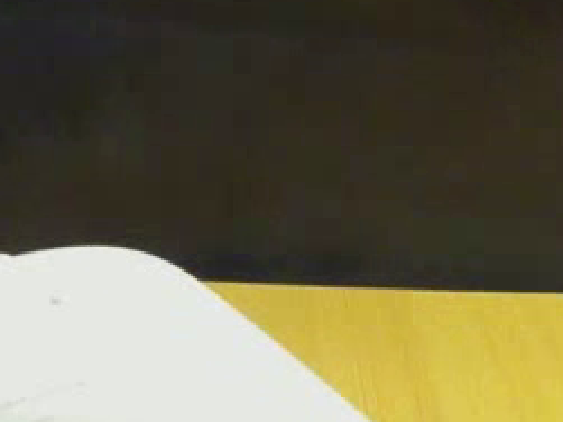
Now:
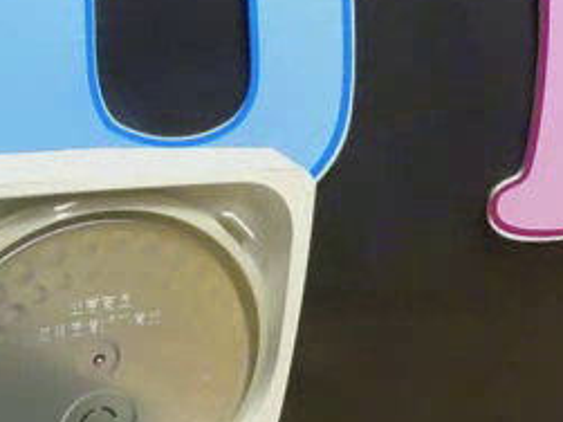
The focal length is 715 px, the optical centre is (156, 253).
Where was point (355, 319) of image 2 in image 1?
[279, 53]
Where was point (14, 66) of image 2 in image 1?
out of view
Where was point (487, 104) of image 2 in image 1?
out of view
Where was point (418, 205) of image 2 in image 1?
out of view
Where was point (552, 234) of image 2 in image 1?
out of view
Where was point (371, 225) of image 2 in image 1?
out of view
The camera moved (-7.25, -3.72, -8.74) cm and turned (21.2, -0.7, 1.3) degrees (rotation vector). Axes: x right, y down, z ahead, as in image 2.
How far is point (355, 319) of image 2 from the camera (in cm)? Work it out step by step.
Same point in image 1: (279, 53)
Lens distortion: too large to triangulate
Estimated depth ≈ 53.2 cm
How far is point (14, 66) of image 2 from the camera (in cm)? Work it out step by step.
Same point in image 1: out of view, so can't triangulate
Estimated depth ≈ 45.8 cm
